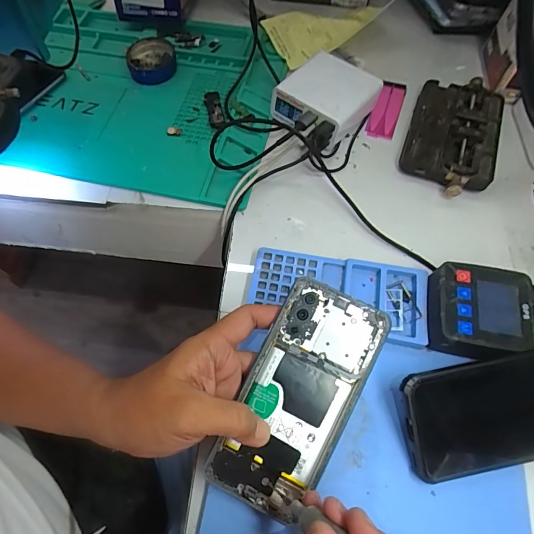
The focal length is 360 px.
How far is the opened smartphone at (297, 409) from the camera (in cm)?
25.6
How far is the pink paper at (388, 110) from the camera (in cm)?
44.1
